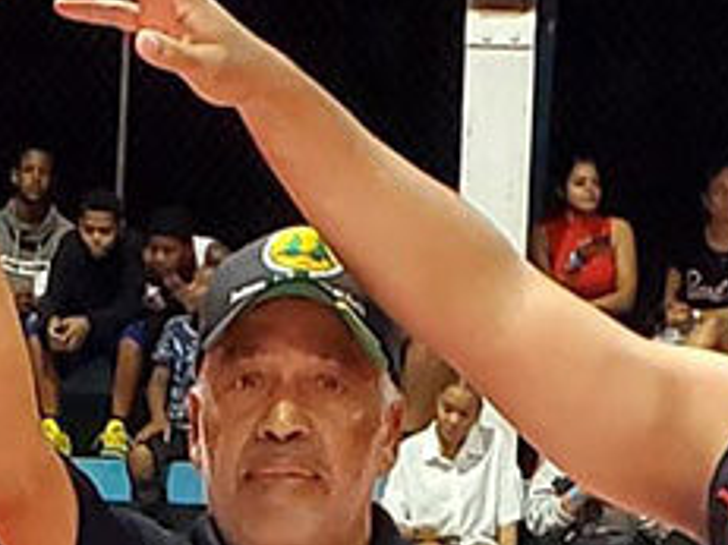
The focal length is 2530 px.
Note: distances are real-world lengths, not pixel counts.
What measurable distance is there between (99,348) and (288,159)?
1010cm

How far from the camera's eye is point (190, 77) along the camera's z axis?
2673 millimetres

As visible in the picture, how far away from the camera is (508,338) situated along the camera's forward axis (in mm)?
2930

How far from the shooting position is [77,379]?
502 inches

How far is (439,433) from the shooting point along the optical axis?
36.7 feet

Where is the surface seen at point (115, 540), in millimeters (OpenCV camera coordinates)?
(-274, 295, 2771)

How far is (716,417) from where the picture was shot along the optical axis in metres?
3.04

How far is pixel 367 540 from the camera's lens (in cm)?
284

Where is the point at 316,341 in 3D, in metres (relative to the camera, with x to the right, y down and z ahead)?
(-0.05, 0.08, 2.77)

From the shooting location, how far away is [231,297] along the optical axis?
278 cm

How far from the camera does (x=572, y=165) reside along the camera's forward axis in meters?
14.2

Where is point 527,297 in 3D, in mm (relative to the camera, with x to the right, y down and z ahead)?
(187, 29, 2951)

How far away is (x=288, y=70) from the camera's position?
277 cm
